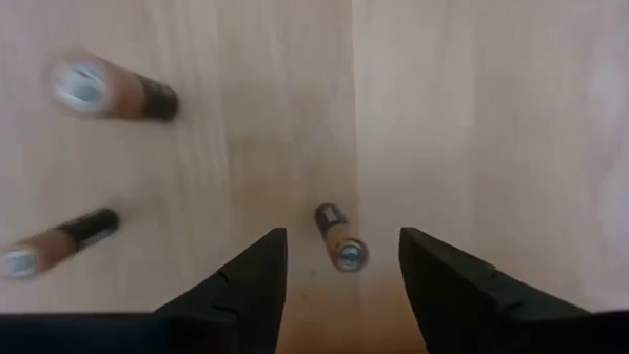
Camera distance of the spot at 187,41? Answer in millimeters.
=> 111mm.
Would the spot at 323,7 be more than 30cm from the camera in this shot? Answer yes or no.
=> no
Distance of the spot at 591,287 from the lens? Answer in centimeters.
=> Around 13.7cm.
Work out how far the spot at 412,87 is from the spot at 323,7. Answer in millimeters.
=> ~40mm
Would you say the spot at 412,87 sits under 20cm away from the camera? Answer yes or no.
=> yes
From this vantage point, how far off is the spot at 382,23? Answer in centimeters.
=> Close to 11.6cm.
